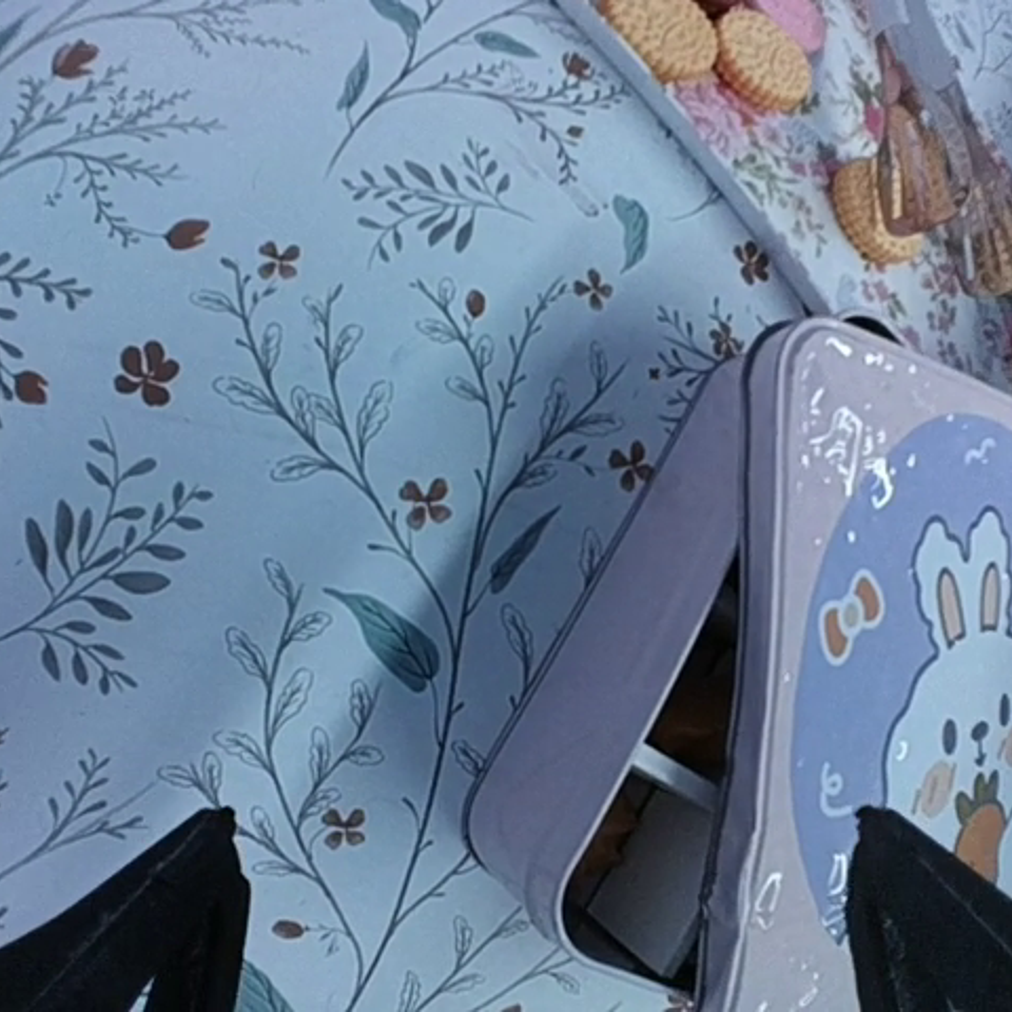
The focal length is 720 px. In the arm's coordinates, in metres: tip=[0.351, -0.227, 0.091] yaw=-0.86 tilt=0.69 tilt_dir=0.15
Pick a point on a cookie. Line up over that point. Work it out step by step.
Cookie: at (764, 64)
Going straight down, the gripper lands at: (408, 739)
Gap right in the image ~ 0.127 m
Gap up in the image ~ 0.238 m
Image right, in the arm's axes = (cos(yaw), sin(yaw)) = (cos(-0.86), sin(-0.86)) = (0.652, -0.758)
Image up, in the arm's axes = (-sin(yaw), cos(yaw)) = (0.758, 0.652)
Move = gap right * image right + gap up * image up = 0.127 * (0.652, -0.758) + 0.238 * (0.758, 0.652) = (0.263, 0.059) m
Goal = tip + move = (0.351, -0.227) + (0.263, 0.059) = (0.614, -0.168) m
Length of the move = sqrt(0.263**2 + 0.059**2) = 0.270 m
Lined up already (within 0.02 m)? 0.270 >= 0.02, so no
